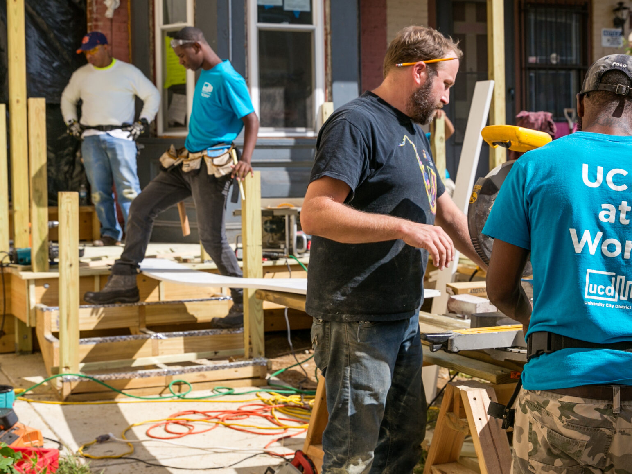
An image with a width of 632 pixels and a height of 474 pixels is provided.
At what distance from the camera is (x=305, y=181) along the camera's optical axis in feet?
31.5

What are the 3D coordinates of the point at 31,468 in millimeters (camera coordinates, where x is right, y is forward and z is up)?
(-1280, 4210, -1037)

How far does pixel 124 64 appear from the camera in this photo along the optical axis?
8.45 meters

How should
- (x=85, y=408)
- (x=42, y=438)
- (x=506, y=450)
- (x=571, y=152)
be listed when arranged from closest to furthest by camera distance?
(x=571, y=152), (x=506, y=450), (x=42, y=438), (x=85, y=408)

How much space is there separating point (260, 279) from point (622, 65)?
156 inches

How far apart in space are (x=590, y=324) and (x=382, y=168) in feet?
3.37

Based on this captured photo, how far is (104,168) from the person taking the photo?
27.9 ft

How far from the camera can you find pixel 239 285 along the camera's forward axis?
5.98 metres

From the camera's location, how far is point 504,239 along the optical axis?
2535 mm

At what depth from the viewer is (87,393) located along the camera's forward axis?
6169 millimetres

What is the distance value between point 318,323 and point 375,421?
40 cm

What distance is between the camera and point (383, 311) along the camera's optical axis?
318 cm

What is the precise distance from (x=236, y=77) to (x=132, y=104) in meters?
2.23

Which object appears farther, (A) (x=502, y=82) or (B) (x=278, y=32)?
(B) (x=278, y=32)

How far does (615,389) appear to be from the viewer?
2.34 m

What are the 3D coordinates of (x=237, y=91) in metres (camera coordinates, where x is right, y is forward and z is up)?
(-0.56, 6.54, 1.04)

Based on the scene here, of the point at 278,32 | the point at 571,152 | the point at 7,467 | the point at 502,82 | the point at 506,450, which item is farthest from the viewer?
the point at 278,32

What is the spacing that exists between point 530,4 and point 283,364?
666 centimetres

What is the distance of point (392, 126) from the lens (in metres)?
3.20

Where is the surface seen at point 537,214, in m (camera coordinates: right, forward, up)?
(0.59, 2.43, 0.06)

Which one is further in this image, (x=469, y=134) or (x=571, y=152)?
(x=469, y=134)

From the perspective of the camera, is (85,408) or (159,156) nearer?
(85,408)

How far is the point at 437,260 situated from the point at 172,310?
448cm
